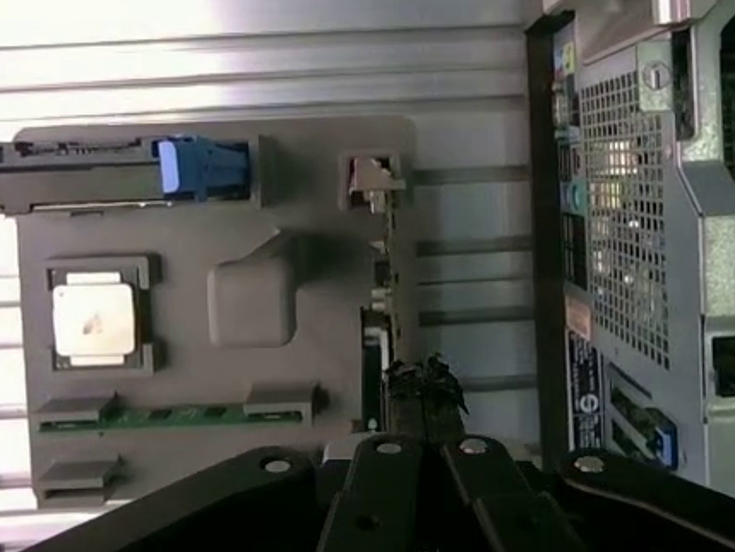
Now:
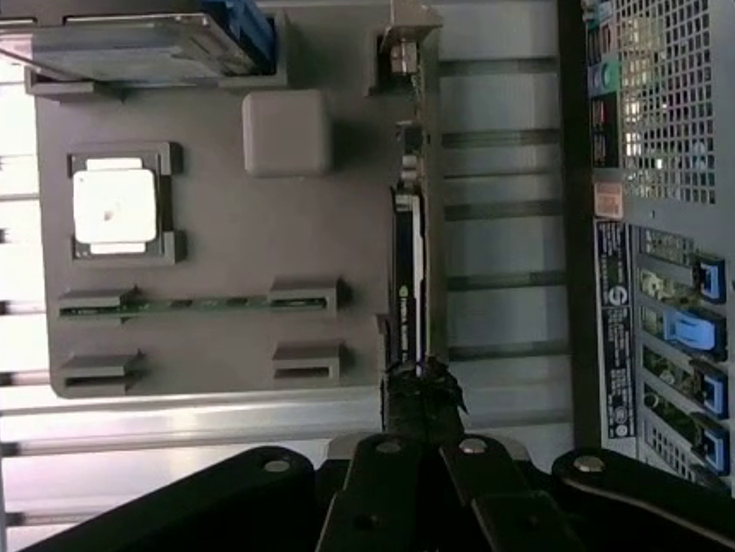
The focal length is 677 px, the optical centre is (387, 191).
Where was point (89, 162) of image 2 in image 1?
[69, 276]
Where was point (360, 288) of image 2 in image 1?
[336, 393]
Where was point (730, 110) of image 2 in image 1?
[681, 288]
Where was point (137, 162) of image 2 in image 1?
[116, 276]
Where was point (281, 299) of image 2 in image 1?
[257, 412]
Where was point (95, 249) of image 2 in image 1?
[75, 361]
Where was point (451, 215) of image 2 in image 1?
[426, 320]
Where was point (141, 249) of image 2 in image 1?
[120, 361]
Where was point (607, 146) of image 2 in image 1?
[576, 264]
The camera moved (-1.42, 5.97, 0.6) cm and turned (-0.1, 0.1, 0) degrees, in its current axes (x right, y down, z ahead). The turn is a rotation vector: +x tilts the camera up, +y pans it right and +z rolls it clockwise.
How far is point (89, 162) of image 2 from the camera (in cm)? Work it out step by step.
In image 1: (69, 276)
Lens distortion: small
Without the rotation = (69, 276) rotated by (0.1, -0.1, 0) degrees = (68, 275)
Parallax in y = 275 - 162 = 113 px
Pixels from centre = 275 - 191 = 84 px
Depth = (focal length * move down - pixels from centre * move ahead) / parallax = (677 * 5.97 - 84 * 0.6) / 113 = (4041.69 - 50.4) / 113 = 3991.29 / 113 = 35.3 cm
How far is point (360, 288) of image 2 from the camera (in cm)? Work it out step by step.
In image 1: (336, 393)
Lens distortion: small
Without the rotation = (336, 393) rotated by (0.1, -0.1, 0) degrees = (335, 392)
Parallax in y = 392 - 288 = 104 px
Pixels from centre = 392 - 191 = 201 px
Depth = (focal length * move down - pixels from centre * move ahead) / parallax = (677 * 5.97 - 201 * 0.6) / 104 = (4041.69 - 120.6) / 104 = 3921.09 / 104 = 37.7 cm
